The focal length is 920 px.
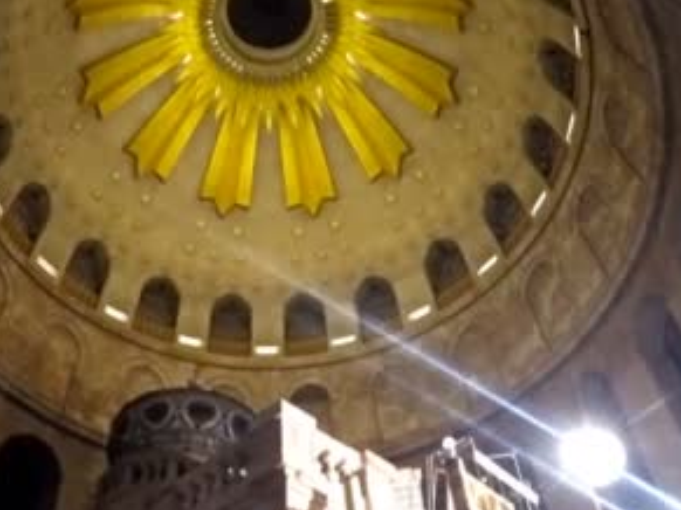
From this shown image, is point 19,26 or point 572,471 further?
point 19,26

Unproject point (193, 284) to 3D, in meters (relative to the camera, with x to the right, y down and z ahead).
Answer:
(-3.23, 0.64, 20.05)

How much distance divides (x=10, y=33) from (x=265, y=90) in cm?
610

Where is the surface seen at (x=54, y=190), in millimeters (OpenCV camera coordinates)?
(-5764, -1298, 18342)

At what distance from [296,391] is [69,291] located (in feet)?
16.5

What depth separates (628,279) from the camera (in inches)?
597

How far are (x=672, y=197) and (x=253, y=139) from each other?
33.0ft

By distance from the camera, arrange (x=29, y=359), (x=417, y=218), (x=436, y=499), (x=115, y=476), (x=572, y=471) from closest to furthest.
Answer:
(x=572, y=471) → (x=436, y=499) → (x=115, y=476) → (x=29, y=359) → (x=417, y=218)

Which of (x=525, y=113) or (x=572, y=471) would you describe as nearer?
(x=572, y=471)

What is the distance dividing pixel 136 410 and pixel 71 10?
8435mm

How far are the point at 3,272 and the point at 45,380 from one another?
7.03ft

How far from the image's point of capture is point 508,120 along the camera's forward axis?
18519 millimetres

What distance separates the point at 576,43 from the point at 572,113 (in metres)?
1.36

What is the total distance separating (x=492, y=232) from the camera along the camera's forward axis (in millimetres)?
18787

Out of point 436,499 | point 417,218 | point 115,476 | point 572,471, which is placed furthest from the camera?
point 417,218

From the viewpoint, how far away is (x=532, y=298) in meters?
17.7

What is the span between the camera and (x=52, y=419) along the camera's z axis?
1637 centimetres

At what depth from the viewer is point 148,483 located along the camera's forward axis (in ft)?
41.9

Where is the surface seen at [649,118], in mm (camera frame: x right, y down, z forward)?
(4665, -2075, 14255)

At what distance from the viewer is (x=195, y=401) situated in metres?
14.4

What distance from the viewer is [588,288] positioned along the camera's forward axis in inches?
642

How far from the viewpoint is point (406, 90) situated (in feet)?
66.2

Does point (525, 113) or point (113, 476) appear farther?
point (525, 113)
